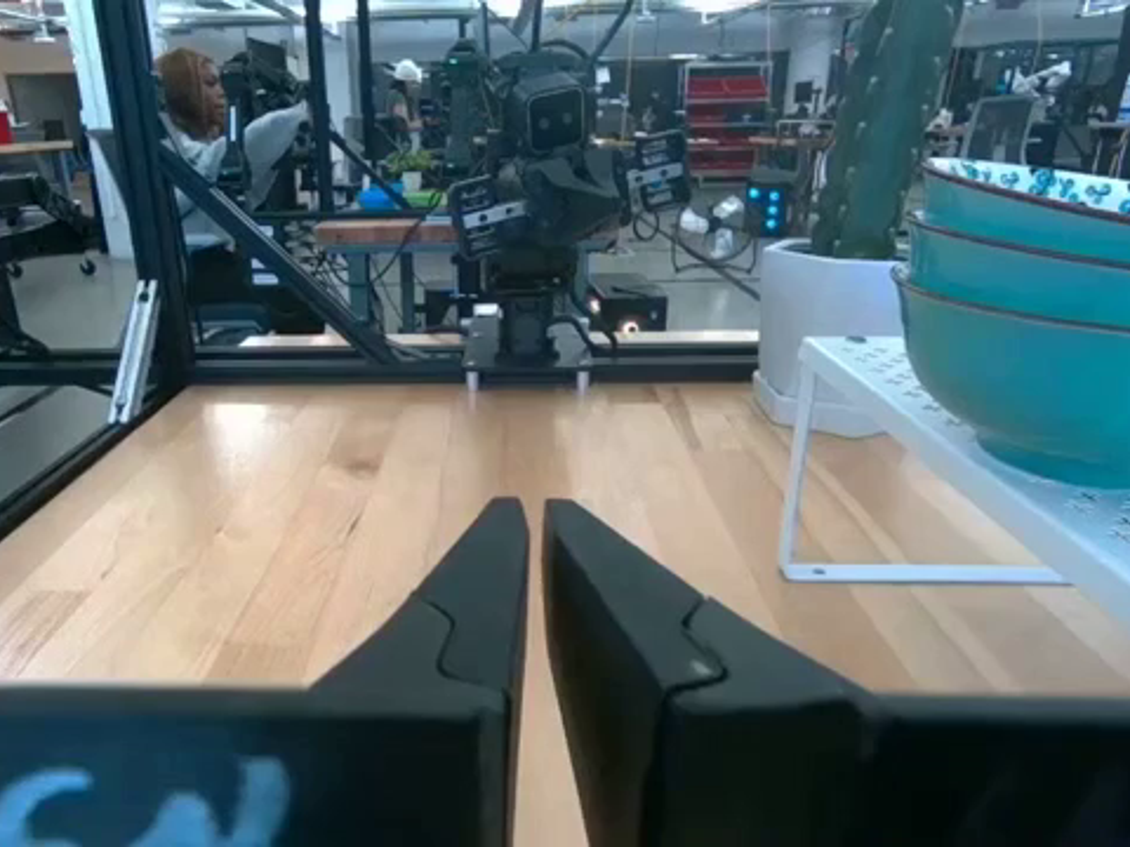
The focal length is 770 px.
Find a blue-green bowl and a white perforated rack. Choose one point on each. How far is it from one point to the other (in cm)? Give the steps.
Blue-green bowl: pixel (985, 271), depth ≈ 22.4 cm
White perforated rack: pixel (1121, 542), depth ≈ 21.1 cm
Difference in the image plane ≈ 8.3 cm
Depth difference = 22.4 - 21.1 = 1.3 cm
Total distance = √(difference in the image plane² + depth difference²) = √(8.3² + 1.3²) = 8.4 cm
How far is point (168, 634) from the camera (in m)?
0.436
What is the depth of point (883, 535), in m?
0.517
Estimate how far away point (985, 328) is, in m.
0.227
